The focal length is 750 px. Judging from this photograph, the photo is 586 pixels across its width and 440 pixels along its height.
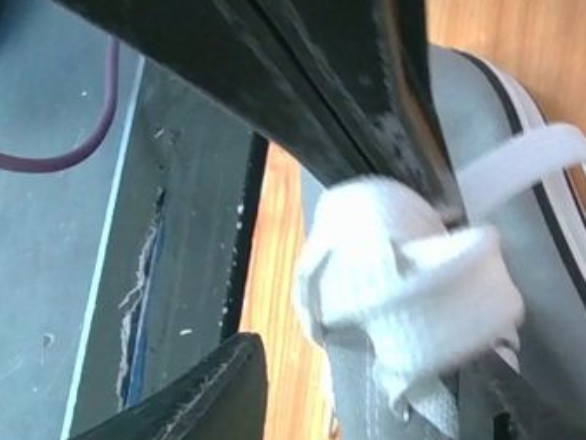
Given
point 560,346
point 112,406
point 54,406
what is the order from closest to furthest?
point 560,346 → point 112,406 → point 54,406

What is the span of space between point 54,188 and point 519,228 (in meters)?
0.394

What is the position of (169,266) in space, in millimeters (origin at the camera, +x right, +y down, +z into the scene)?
(-56, 23, 361)

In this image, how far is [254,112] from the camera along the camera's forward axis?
10.4cm

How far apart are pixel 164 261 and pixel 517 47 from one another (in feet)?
0.660

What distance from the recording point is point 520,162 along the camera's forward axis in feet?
0.488

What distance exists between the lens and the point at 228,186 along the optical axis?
344 mm

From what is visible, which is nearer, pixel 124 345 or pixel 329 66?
pixel 329 66

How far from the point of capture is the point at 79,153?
1.254ft

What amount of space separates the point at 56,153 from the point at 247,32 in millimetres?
459

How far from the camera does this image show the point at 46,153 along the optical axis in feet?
1.772

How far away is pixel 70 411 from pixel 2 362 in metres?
0.118

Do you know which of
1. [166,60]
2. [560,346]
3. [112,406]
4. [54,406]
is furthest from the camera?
[54,406]

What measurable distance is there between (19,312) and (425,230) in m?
0.430

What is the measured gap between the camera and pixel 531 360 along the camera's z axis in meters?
0.154

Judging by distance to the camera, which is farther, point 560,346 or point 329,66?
point 560,346

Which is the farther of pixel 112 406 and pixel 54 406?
pixel 54 406

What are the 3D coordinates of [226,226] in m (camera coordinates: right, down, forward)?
(-0.028, 0.003, 0.334)

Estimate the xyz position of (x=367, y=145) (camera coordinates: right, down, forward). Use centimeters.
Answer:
(1.1, -1.1, 11.0)

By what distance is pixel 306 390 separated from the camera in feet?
0.859

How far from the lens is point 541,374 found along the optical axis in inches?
5.97

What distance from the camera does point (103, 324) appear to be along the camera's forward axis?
1.288 ft
